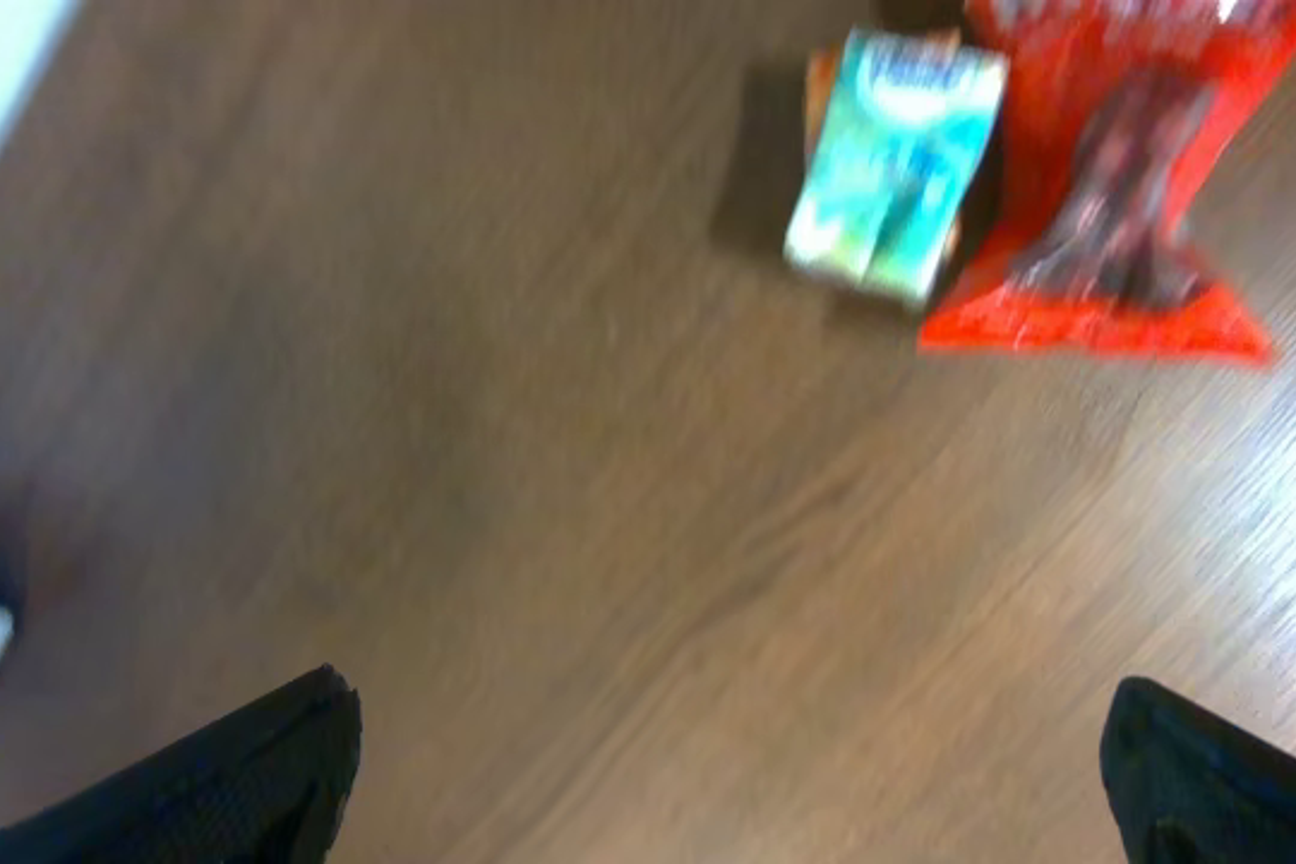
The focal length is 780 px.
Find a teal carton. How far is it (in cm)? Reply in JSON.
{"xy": [918, 87], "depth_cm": 25.1}
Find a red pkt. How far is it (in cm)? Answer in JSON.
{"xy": [1143, 82], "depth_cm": 24.1}
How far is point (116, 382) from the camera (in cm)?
37.6
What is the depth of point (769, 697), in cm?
32.4
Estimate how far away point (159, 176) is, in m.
0.366
